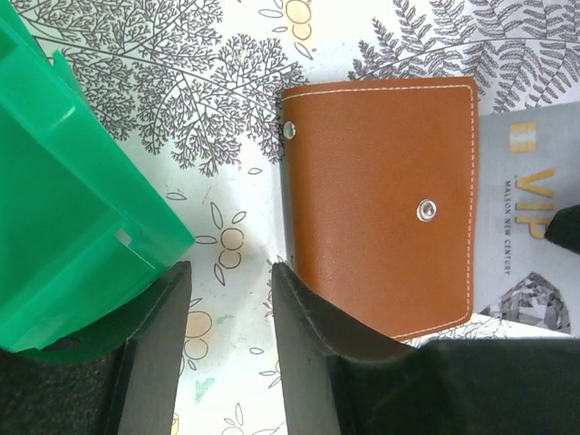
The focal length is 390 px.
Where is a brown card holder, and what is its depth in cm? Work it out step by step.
Pixel: (383, 142)
Edges: (291, 214), (473, 206)
Apparent size = √((473 - 291)² + (214 - 206)²) = 182 px
Real size ≈ 7.4 cm
Depth = focal length × real size / apparent size = 390 × 7.4 / 182 = 15.9 cm
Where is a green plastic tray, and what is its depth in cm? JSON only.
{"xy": [18, 231], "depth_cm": 13.3}
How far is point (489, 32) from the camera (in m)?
0.181
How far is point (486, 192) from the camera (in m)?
0.156
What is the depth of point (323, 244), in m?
0.146
